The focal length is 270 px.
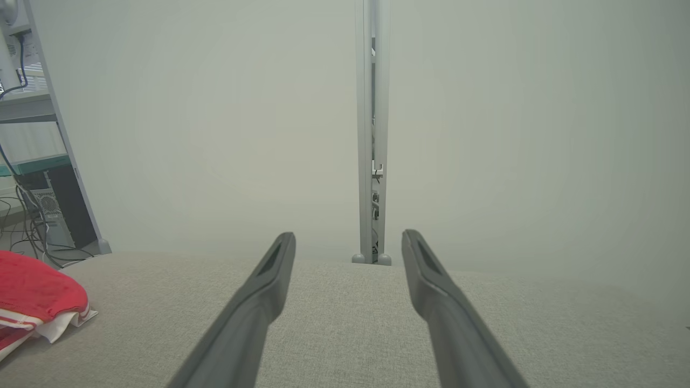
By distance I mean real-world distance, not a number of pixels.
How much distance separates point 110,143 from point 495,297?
3.633 feet

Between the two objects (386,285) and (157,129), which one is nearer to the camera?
(386,285)

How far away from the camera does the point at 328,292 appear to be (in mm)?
382

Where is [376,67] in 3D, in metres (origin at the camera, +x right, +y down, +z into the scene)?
(0.075, -0.354, 0.631)

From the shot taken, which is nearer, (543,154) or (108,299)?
(108,299)

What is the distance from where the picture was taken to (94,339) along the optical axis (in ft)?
0.984

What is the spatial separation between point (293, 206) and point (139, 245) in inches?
23.81

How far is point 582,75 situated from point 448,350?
75.5 centimetres

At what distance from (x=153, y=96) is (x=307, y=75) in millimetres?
462

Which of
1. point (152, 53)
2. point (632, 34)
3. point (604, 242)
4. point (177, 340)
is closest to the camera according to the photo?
point (177, 340)

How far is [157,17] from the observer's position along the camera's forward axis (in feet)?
2.221

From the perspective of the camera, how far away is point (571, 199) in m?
0.616

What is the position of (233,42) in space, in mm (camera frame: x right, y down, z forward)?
(-283, -436, 664)

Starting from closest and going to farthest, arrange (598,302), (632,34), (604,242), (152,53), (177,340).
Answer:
(177,340)
(598,302)
(632,34)
(604,242)
(152,53)

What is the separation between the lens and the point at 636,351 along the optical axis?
27.0 cm

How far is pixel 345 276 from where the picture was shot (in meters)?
0.436

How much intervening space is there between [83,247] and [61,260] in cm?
11.2

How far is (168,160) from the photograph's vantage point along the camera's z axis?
796mm

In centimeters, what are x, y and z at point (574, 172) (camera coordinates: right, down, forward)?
(53.2, -9.7, 59.9)

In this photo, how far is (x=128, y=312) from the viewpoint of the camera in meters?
0.347

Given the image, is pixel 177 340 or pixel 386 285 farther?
pixel 386 285

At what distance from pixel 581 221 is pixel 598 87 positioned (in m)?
0.302

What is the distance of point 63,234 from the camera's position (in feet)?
4.247
